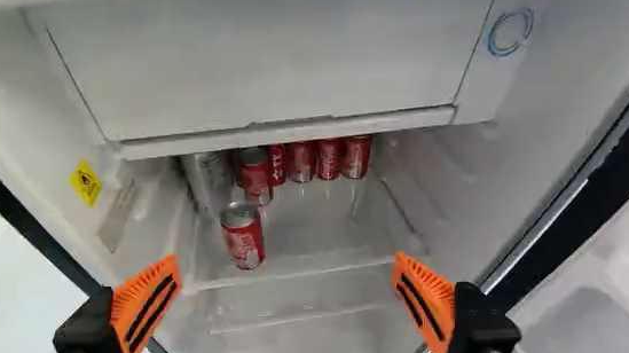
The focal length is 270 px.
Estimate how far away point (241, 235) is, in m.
0.377
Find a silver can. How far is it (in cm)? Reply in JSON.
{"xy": [209, 173], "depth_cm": 44.2}
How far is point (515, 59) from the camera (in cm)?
24.1
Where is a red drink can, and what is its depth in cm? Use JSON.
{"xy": [300, 153], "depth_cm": 52.9}
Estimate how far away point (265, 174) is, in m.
0.491
